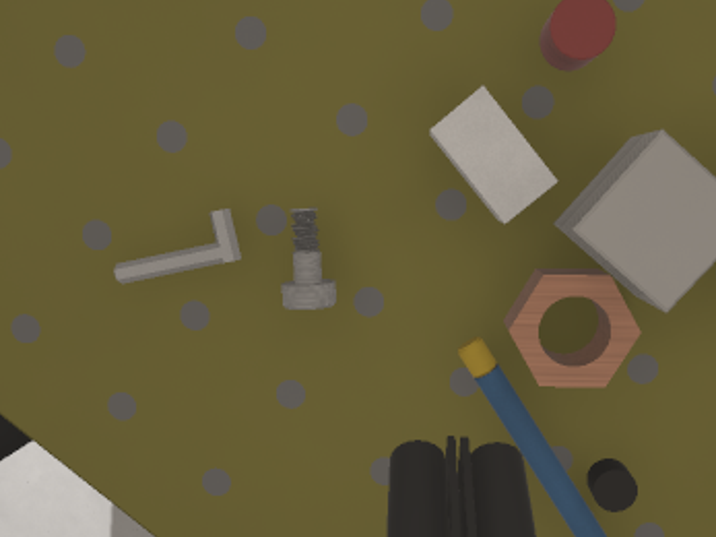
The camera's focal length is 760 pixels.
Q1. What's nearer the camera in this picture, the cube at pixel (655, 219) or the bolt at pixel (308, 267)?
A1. the cube

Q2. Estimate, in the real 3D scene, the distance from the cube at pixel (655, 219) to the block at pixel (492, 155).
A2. 5.4 cm

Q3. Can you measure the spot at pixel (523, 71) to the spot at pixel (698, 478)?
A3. 16.2 cm

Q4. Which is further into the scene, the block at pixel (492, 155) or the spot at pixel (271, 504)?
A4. the spot at pixel (271, 504)

